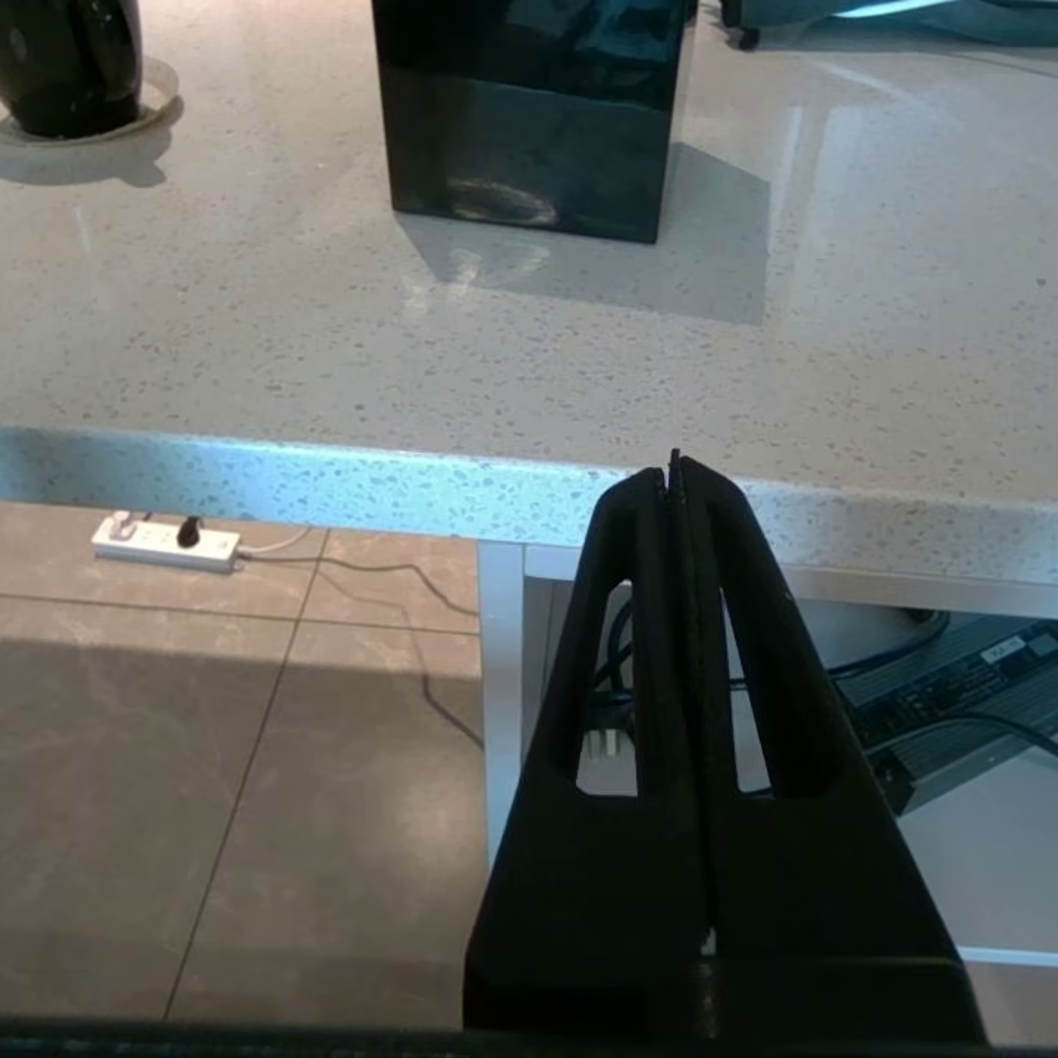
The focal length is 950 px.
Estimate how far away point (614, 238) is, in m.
0.417
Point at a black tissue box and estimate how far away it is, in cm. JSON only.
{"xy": [525, 83], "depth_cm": 37.7}
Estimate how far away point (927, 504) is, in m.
0.306
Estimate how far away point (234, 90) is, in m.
0.516
